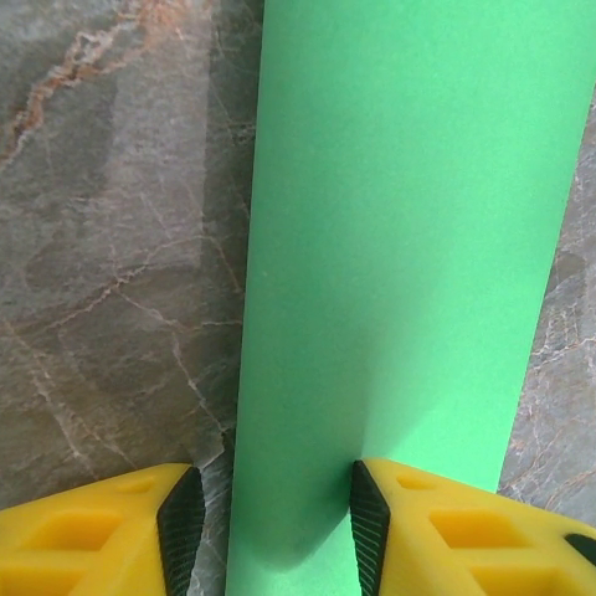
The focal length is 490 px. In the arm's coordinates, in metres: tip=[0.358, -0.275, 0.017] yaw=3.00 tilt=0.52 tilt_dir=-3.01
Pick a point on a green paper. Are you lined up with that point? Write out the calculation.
Green paper: pixel (422, 121)
Spot straight below the gripper: (272, 480)
Gap right in the image ≈ 0.030 m
Gap up in the image ≈ 0.065 m
Image right, in the arm's axes = (cos(yaw), sin(yaw)) = (cos(3.00), sin(3.00)) = (-0.990, 0.141)
Image up, in the arm's axes = (-sin(yaw), cos(yaw)) = (-0.141, -0.990)
Move = gap right × image right + gap up × image up = 0.030 × (-0.990, 0.141) + 0.065 × (-0.141, -0.990) = (-0.039, -0.060) m
Goal = tip + move = (0.358, -0.275) + (-0.039, -0.060) = (0.319, -0.335) m
Length of the move = √((-0.039)² + (-0.060)²) = 0.072 m
Lined up (within 0.02 m)? 0.072 ≥ 0.02, so no
